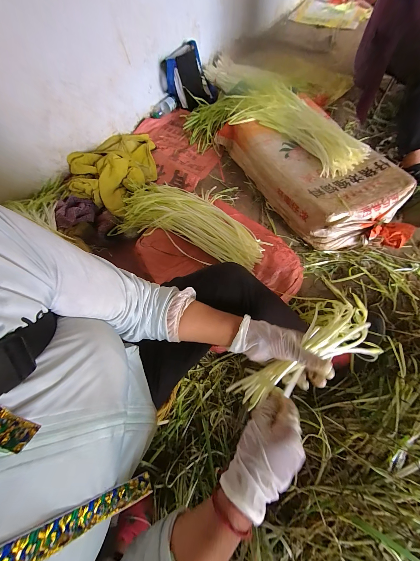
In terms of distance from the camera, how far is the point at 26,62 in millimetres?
755

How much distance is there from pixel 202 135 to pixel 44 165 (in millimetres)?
706

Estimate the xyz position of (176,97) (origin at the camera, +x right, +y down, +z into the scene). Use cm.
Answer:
(-18.8, -101.4, 120.4)

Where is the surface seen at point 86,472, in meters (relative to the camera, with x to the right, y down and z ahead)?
(-0.112, 0.173, 0.196)

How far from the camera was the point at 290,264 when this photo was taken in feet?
2.072

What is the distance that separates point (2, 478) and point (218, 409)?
1.608 ft

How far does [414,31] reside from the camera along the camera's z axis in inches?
26.43

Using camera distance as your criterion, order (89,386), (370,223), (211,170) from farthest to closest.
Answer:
1. (211,170)
2. (370,223)
3. (89,386)

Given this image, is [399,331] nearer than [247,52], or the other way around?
[399,331]

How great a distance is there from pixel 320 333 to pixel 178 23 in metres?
1.622

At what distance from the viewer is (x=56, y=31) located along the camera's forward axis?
0.756 metres

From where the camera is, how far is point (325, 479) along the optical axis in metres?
0.415

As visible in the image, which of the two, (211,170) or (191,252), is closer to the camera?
(191,252)

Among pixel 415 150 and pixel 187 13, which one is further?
pixel 187 13

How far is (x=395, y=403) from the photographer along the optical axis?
0.432m

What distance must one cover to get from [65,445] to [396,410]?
0.553m

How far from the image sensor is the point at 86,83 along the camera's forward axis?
2.924ft

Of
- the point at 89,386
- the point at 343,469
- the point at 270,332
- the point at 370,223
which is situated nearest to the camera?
the point at 89,386

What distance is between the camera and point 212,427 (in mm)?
548

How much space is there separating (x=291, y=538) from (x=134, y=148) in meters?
1.386

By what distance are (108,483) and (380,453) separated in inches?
18.52

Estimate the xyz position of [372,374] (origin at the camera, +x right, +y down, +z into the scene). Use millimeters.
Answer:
(414, 240, 551)

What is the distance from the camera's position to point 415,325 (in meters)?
0.620
